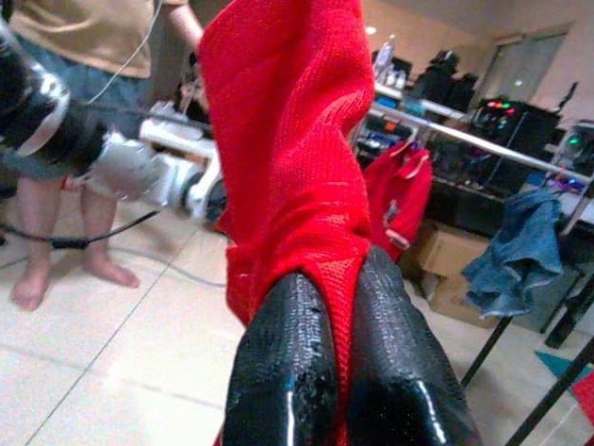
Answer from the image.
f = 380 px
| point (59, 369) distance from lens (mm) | 1020 |
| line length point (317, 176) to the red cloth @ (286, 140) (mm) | 22 |
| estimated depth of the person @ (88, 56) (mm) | 1052 |
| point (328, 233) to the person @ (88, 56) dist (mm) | 1231 |
